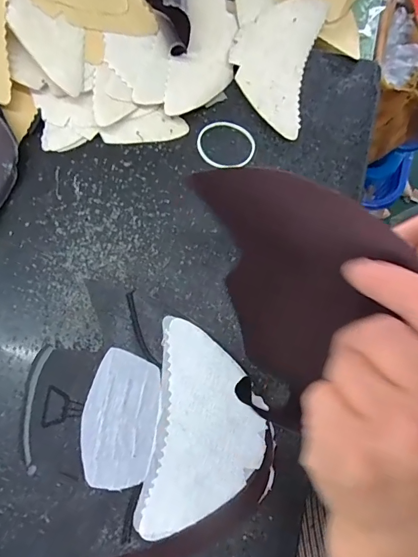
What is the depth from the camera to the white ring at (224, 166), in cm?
33.6
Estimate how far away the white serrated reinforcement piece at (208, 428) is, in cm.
27.8
